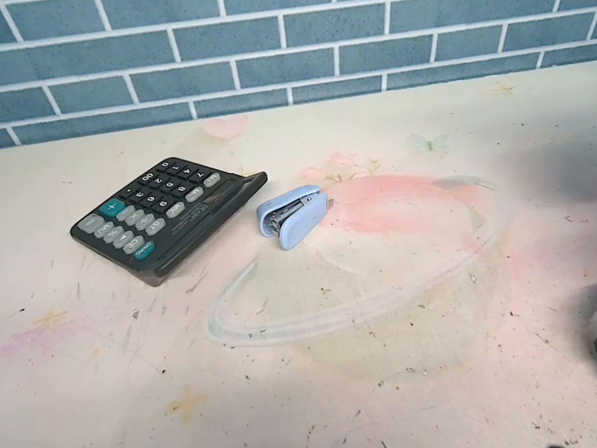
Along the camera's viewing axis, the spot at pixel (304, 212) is 33.6 cm out.
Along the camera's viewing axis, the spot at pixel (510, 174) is 37.4 cm out.
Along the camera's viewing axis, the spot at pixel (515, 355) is 25.7 cm out.
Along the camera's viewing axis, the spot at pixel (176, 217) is 34.7 cm out.
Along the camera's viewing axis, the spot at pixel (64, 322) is 31.6 cm out.
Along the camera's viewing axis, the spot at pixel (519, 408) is 23.5 cm out.
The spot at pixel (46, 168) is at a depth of 46.3 cm.
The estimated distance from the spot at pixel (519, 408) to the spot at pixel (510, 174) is 21.1 cm.
